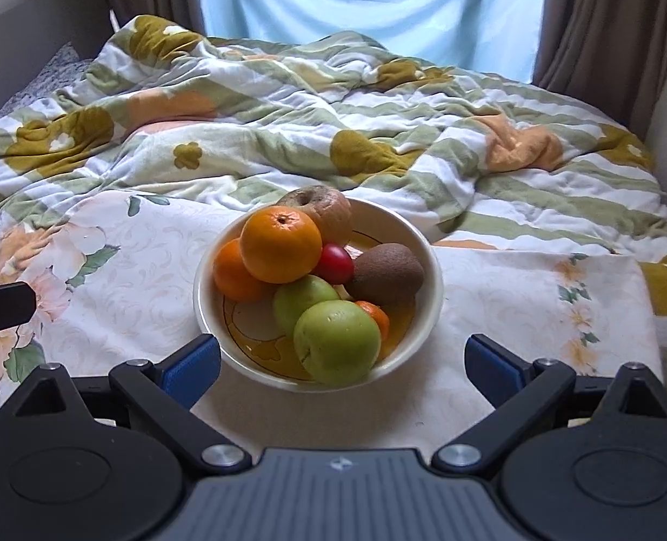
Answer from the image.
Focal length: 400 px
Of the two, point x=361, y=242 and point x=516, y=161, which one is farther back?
Point x=516, y=161.

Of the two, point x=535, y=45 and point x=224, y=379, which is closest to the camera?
Point x=224, y=379.

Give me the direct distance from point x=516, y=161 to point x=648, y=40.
79.3 cm.

